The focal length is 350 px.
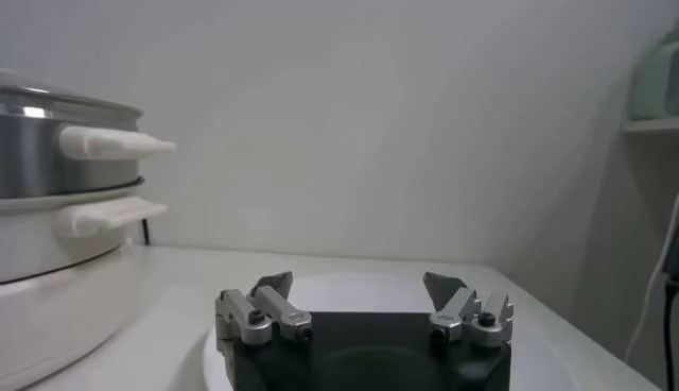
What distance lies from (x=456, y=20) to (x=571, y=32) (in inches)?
7.90

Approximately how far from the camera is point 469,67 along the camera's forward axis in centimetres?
59.6

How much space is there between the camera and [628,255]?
2.160ft

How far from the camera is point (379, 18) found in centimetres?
57.8

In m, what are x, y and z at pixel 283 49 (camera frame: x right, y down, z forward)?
(-0.102, -0.251, 0.589)

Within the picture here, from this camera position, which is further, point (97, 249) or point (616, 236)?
point (616, 236)

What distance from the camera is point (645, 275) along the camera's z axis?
664 mm

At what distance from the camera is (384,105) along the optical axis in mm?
604

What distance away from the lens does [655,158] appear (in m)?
0.632

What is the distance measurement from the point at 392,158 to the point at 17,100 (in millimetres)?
494

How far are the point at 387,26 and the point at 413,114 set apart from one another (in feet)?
0.499

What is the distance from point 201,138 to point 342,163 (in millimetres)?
252

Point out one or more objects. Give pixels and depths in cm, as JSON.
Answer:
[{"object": "plate", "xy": [361, 292], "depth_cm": 45.6}]

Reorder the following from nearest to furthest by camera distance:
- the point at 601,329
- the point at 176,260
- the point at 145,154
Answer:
the point at 145,154 → the point at 176,260 → the point at 601,329

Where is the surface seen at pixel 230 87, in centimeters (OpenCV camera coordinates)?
(-19.5, -18.9, 60.0)

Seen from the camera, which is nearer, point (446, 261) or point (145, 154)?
point (145, 154)

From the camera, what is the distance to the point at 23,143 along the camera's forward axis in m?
0.234

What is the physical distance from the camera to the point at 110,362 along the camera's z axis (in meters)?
0.300
